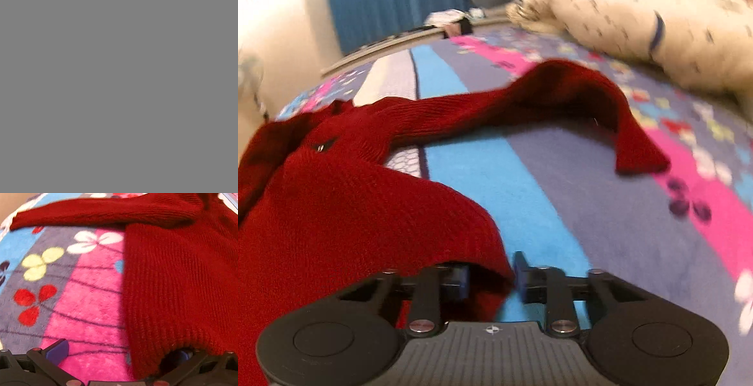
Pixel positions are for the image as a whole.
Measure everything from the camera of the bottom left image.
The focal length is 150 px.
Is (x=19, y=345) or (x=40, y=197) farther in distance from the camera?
(x=40, y=197)

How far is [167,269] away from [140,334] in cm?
9.1

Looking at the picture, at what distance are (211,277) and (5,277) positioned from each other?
30.2cm

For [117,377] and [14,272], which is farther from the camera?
[14,272]

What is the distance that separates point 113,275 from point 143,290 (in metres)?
0.049

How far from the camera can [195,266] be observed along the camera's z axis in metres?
0.187

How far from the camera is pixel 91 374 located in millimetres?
126

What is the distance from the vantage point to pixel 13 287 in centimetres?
17.0

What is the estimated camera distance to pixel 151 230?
0.220 meters

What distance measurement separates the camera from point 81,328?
0.489 ft

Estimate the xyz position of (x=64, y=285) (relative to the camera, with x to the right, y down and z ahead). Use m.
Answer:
(-0.067, -0.006, 0.175)

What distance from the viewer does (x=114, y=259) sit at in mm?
203

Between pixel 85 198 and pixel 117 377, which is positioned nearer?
pixel 117 377

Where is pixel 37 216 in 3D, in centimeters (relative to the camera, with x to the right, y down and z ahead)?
(-16.5, -15.4, 24.5)

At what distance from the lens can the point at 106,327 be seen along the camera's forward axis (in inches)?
5.97

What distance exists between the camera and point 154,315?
0.134m

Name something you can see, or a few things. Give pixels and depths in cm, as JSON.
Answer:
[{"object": "flowered fleece blanket", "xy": [92, 301], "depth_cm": 16.6}, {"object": "small red knit sweater", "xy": [192, 281], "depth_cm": 17.2}]

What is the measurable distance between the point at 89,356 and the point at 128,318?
0.054 m
